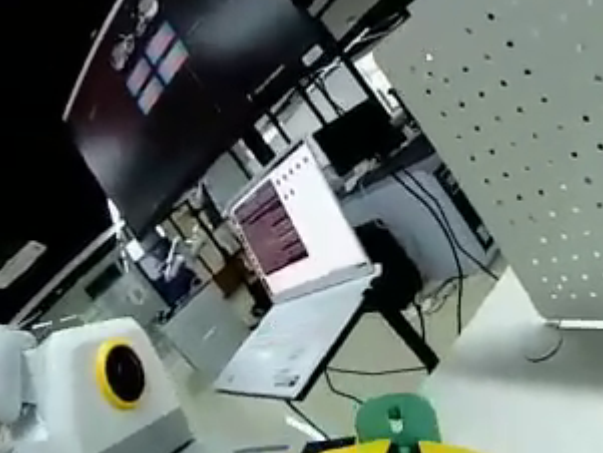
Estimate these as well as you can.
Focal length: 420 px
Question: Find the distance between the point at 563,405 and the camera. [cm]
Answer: The distance from the camera to the point at 563,405 is 32.2 centimeters.

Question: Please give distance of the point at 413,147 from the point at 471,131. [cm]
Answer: Measured point to point, the point at 413,147 and the point at 471,131 are 256.3 centimeters apart.

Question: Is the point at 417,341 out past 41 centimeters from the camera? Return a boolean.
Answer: True

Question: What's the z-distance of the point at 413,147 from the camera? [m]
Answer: The estimated depth of the point at 413,147 from the camera is 2.803 meters.

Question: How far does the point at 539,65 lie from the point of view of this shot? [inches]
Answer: Along the camera's viewing axis, the point at 539,65 is 10.3 inches out.

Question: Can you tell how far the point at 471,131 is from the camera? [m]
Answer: Relative to the camera, the point at 471,131 sits at a depth of 0.356 meters.

